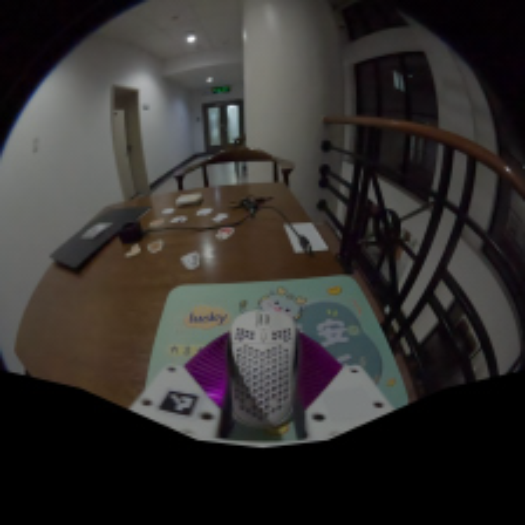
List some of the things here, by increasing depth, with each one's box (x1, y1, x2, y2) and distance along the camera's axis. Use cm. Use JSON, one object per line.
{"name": "small sticker", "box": [159, 391, 197, 415], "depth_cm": 7.2}
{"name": "small sticker", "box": [180, 251, 199, 270], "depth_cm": 32.4}
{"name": "black cable", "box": [260, 206, 314, 255], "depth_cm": 34.9}
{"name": "small sticker", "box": [124, 244, 141, 258], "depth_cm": 36.0}
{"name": "small sticker", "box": [148, 239, 164, 253], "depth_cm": 37.0}
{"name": "small sticker", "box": [216, 227, 234, 239], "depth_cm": 39.6}
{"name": "white paper sheet", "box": [284, 223, 328, 253], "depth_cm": 39.7}
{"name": "wooden chair", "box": [176, 138, 295, 190], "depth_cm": 119.8}

